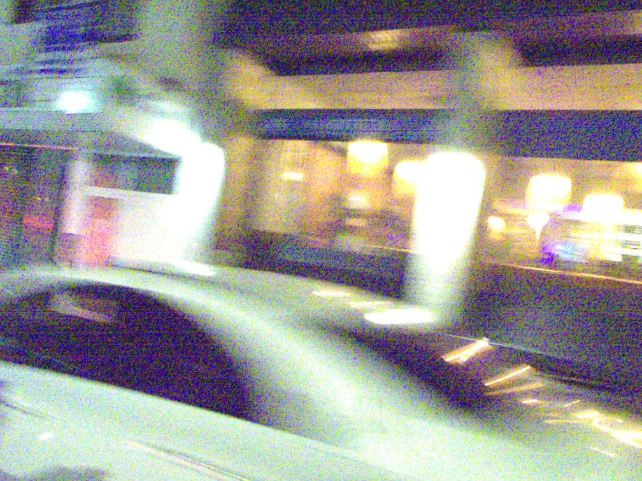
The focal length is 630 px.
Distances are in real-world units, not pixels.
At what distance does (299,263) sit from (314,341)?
23.7 feet

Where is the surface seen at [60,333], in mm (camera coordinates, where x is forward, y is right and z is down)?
(2764, -1161, 396)

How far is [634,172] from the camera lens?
27.8 ft

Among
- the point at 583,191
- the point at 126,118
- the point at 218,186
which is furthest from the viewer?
the point at 583,191

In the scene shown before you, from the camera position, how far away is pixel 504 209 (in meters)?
8.08

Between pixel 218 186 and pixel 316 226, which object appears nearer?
pixel 218 186

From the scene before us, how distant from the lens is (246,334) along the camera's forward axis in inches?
82.9

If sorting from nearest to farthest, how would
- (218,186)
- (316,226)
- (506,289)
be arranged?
(506,289) → (218,186) → (316,226)

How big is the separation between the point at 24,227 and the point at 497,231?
10.1 meters

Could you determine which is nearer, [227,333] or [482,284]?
[227,333]

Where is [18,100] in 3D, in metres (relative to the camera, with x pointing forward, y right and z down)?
(9.20, -4.39, -1.95)

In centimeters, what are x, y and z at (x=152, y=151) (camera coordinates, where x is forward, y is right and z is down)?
(940, -250, -127)

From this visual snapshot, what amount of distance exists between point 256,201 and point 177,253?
144cm

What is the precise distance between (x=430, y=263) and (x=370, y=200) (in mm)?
6282

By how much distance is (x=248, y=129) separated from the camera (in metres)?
9.73

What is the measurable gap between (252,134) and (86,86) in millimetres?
4273

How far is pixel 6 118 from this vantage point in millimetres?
9495

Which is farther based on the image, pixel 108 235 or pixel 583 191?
pixel 583 191

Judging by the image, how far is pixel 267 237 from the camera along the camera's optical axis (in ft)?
32.9

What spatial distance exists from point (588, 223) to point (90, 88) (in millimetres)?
12589

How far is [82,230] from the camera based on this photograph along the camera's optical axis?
10.9 m

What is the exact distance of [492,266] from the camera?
7.76 metres

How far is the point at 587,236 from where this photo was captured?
1491 centimetres
